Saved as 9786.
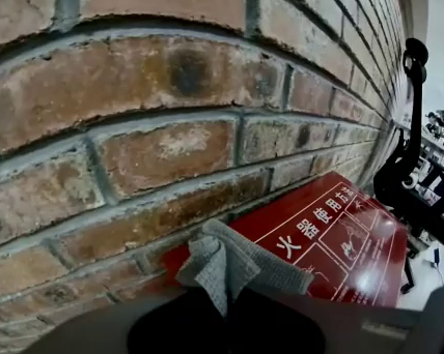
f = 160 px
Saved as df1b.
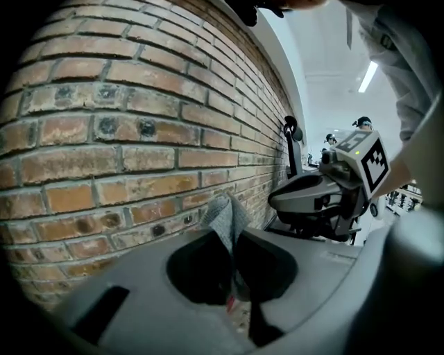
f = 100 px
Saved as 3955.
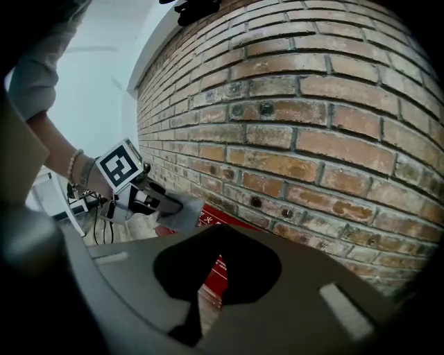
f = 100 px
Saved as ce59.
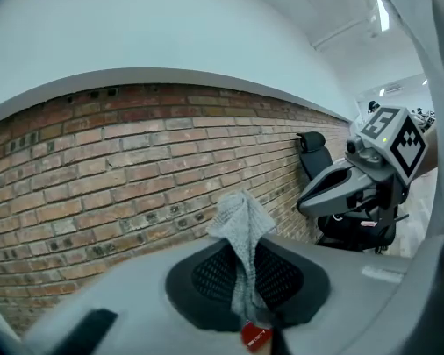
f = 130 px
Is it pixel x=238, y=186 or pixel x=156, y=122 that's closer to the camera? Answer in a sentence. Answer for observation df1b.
Pixel x=156, y=122 is closest.
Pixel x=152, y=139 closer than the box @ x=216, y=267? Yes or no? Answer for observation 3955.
no
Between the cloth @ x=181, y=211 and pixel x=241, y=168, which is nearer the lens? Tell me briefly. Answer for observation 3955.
The cloth @ x=181, y=211, I think.
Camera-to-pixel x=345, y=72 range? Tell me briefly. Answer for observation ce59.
Approximately 187.5 cm.
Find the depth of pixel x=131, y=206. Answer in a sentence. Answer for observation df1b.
It's 17.3 cm away.
